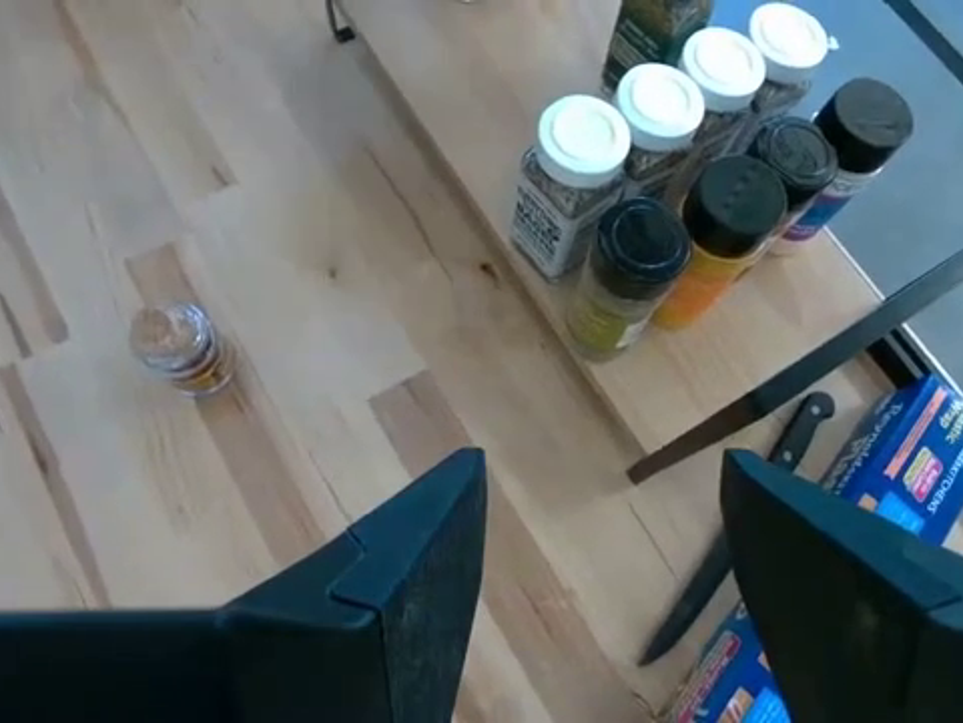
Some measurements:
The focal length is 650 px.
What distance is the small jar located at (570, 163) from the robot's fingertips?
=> 220 mm
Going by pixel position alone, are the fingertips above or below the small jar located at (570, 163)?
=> below
